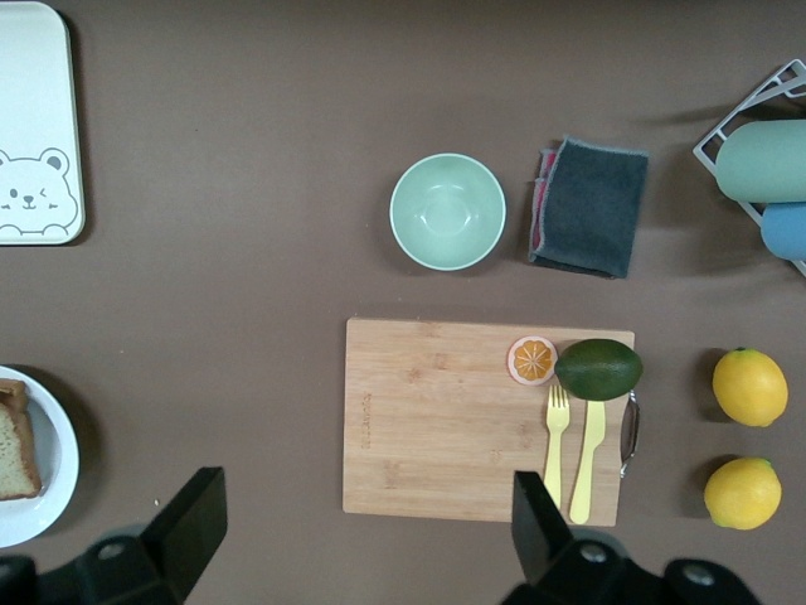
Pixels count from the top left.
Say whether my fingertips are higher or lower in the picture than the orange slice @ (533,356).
Lower.
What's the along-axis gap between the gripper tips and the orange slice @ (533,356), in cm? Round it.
Approximately 39 cm.
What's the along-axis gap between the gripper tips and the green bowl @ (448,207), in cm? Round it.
Approximately 40 cm.
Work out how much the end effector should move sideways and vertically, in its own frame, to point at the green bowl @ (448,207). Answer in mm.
62 mm to the right, then 123 mm up.
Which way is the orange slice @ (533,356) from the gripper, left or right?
Right.
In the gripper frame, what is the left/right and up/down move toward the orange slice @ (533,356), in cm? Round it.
16 cm to the right, then 4 cm down.
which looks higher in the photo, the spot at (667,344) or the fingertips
The spot at (667,344).
